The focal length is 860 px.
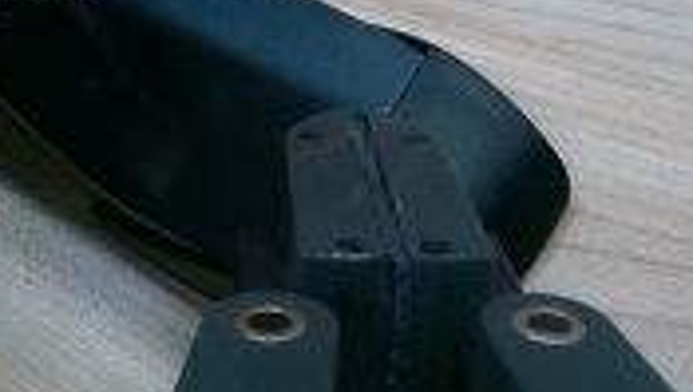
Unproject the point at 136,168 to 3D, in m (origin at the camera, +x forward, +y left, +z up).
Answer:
(0.129, 0.032, 0.004)

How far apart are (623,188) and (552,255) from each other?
18 mm

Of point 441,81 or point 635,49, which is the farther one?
point 635,49

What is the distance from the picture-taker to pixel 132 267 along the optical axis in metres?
0.14

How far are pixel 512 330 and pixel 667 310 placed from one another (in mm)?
55

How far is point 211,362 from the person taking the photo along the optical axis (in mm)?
64

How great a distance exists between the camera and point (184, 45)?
137 mm

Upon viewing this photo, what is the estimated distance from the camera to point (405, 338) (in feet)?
0.25

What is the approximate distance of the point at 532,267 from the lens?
11.4 centimetres

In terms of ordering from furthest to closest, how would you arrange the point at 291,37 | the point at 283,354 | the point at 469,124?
the point at 291,37
the point at 469,124
the point at 283,354

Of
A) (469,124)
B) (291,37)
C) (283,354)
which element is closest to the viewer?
(283,354)

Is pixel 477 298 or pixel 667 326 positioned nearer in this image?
pixel 477 298

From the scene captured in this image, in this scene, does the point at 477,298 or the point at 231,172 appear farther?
the point at 231,172

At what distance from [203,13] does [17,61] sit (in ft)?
0.12

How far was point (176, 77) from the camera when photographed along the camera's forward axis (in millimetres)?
134

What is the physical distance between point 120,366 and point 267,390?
7.4 centimetres

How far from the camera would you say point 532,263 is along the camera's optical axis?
114 mm

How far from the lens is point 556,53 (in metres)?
0.14

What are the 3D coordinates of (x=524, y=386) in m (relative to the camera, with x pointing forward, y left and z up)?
(0.063, -0.012, -0.013)

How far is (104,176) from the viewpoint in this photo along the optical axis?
13.7 cm

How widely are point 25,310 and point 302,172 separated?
71mm

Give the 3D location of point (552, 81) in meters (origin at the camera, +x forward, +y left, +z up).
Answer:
(0.141, -0.033, 0.019)

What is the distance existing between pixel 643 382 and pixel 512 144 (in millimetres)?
53
